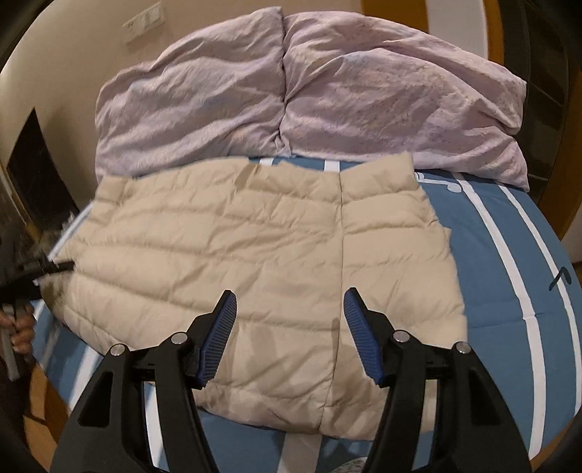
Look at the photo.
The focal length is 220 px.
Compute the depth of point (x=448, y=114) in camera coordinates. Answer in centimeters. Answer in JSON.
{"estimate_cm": 27.8}
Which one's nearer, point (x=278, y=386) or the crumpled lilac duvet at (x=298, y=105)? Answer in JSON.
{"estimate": "point (x=278, y=386)"}
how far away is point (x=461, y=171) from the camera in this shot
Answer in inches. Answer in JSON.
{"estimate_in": 13.3}
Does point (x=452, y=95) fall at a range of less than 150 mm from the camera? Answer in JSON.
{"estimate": false}
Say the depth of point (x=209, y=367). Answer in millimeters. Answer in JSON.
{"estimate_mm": 69}
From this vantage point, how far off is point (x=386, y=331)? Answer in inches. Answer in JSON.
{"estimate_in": 3.0}
